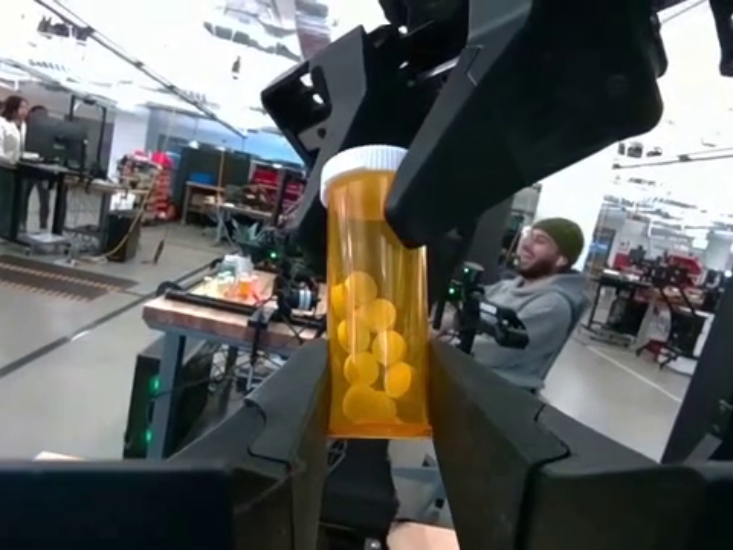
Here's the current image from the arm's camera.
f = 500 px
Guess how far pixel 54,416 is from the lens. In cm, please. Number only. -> 229.8
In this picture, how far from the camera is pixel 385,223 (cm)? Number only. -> 10.8
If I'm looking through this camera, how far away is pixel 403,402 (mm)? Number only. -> 96
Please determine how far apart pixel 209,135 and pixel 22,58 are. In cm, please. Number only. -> 201.5
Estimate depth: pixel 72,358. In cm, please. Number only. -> 295.7
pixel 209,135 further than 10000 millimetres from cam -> no
